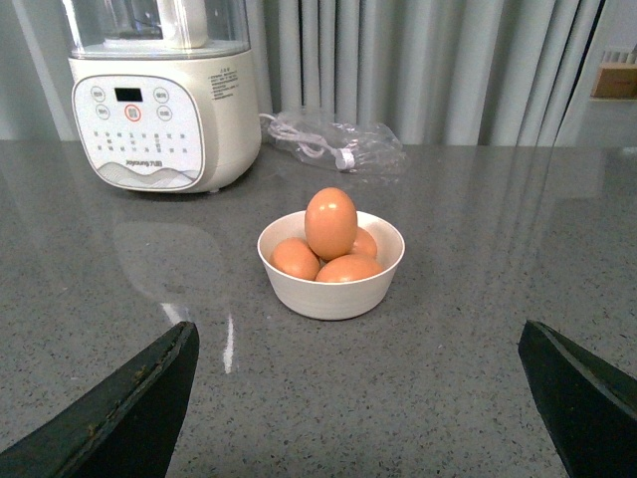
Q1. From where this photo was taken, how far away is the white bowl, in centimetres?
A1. 28.2 centimetres

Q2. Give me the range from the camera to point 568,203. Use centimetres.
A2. 49.9 centimetres

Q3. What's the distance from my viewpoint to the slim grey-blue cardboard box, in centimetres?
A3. Slim grey-blue cardboard box not visible

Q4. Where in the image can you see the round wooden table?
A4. Not in view

